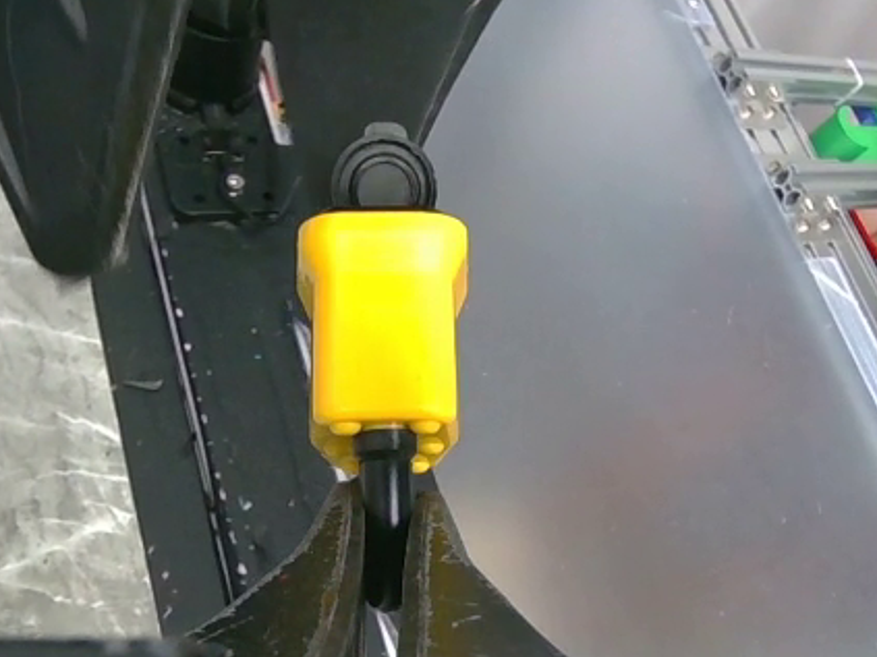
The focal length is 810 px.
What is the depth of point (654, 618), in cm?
47.0
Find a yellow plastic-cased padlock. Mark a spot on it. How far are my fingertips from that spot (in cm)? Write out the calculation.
Where the fingertips would meet: pixel (400, 510), depth ≈ 14.9 cm
Yellow plastic-cased padlock: pixel (382, 274), depth ≈ 12.7 cm
Forward = object depth - fingertip depth = 12.7 - 14.9 = -2.2 cm
Right of the fingertips ≈ -0.2 cm
Down from the fingertips ≈ -3.9 cm
Straight-line distance = sqrt(forward^2 + right^2 + down^2) = sqrt((-2.2)^2 + (-0.2)^2 + (-3.9)^2) = 4.5 cm
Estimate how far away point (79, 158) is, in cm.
11.0
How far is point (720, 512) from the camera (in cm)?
51.9
